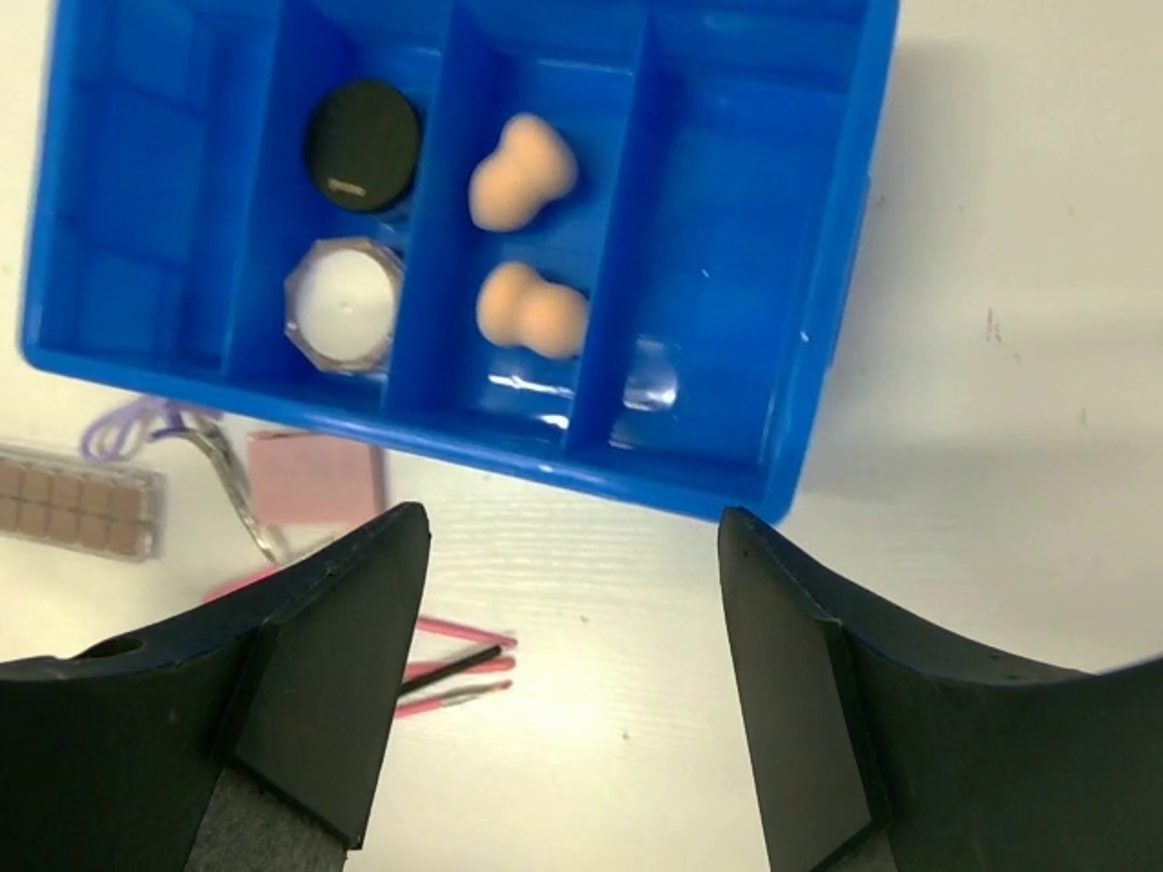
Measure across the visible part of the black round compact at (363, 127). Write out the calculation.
Actual size ≈ 6.3 cm
Endpoints: (363, 79), (363, 213)
Size in the image = 213 - 79 = 134 px
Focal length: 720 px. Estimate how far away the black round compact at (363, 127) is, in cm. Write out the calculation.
Distance from the camera = focal length * actual size / size in the image = 720 * 6.3 / 134 = 33.9 cm
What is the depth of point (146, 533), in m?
0.404
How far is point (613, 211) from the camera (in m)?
0.290
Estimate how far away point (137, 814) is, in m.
0.061
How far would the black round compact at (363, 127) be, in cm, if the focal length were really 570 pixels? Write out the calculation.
Distance from the camera = focal length * actual size / size in the image = 570 * 6.3 / 134 = 26.8 cm
